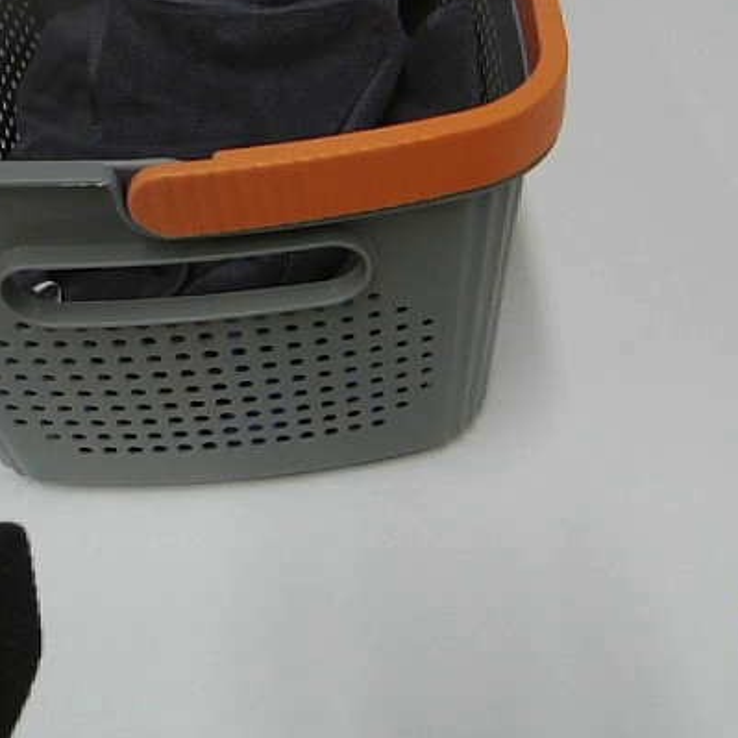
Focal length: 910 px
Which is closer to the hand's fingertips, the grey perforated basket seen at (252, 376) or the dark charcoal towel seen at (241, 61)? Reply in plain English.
Of the dark charcoal towel seen at (241, 61) and the grey perforated basket seen at (252, 376), the fingertips are closer to the grey perforated basket.

